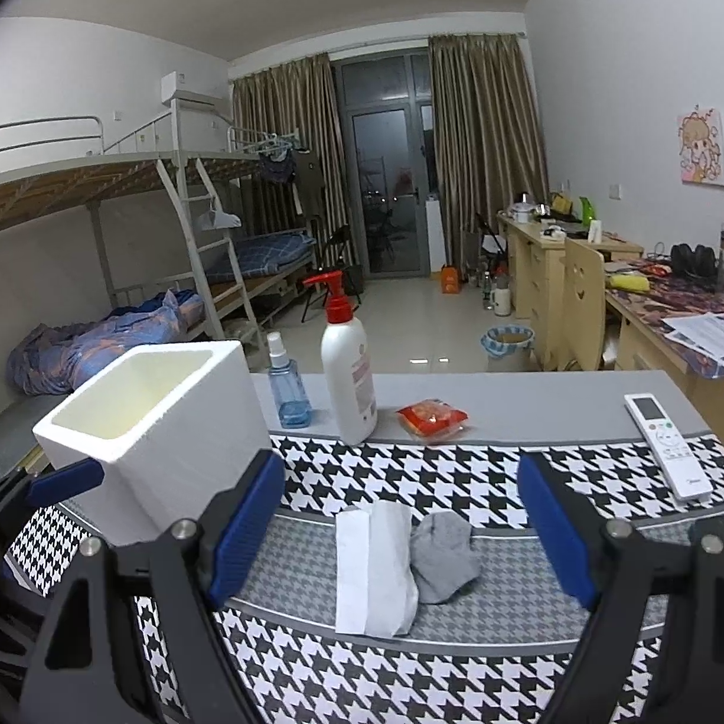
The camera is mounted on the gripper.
Q: A person facing toward the camera: which side of the remote is the grey sock @ (446, 555) on for them, left or right?
A: right
Q: Towing the white tissue and the red snack packet @ (431, 417) away from the lens together, is the white tissue the trailing one?
A: yes
Q: With view-space z negative in front of the camera, would the grey sock @ (446, 555) or the red snack packet @ (431, 417) have a z of smaller magnitude? Answer the grey sock @ (446, 555) or the red snack packet @ (431, 417).
A: the grey sock
Q: In the camera image, which way does the gripper travel when it goes straight from the red snack packet @ (431, 417) over to the blue spray bottle @ (289, 390): left or right?
A: left
Q: If the robot clears objects from left to right in the image, which does it pick first, the red snack packet @ (431, 417) or the blue spray bottle @ (289, 390)?
A: the blue spray bottle
Q: Would the blue spray bottle @ (289, 390) lead if the blue spray bottle @ (289, 390) and the grey sock @ (446, 555) got reeled in toward the camera together?
A: no
